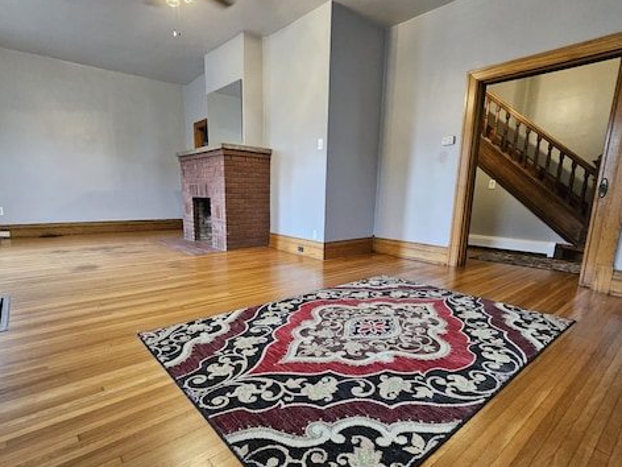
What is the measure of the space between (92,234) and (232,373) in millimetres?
5526

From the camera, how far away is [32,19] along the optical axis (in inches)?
156

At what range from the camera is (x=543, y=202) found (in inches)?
192

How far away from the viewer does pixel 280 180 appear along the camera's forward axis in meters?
4.48

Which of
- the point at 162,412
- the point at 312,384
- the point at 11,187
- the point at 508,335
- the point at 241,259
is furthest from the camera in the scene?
the point at 11,187

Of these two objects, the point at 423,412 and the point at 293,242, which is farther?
the point at 293,242

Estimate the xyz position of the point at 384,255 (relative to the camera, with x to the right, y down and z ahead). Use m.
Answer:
(0.93, 0.30, 4.26)

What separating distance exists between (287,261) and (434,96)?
246cm

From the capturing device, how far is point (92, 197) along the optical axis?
5639mm

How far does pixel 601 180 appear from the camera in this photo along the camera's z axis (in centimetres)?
289

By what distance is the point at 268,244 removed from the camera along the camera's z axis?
4733mm

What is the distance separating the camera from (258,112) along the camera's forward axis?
460cm

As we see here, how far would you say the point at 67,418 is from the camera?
105cm

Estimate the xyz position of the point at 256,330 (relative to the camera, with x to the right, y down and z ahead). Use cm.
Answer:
(-32, 56, 182)

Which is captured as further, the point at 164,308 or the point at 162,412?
the point at 164,308

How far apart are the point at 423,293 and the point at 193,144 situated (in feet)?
17.9

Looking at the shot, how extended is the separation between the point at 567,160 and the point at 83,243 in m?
7.24

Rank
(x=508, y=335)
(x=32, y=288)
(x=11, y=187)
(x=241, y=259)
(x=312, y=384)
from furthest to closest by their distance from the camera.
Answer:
(x=11, y=187)
(x=241, y=259)
(x=32, y=288)
(x=508, y=335)
(x=312, y=384)

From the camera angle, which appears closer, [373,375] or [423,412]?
[423,412]

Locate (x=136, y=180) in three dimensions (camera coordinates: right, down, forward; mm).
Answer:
(-3338, -989, 6097)

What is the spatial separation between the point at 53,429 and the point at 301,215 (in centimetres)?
336

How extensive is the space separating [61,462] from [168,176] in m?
6.26

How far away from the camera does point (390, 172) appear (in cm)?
426
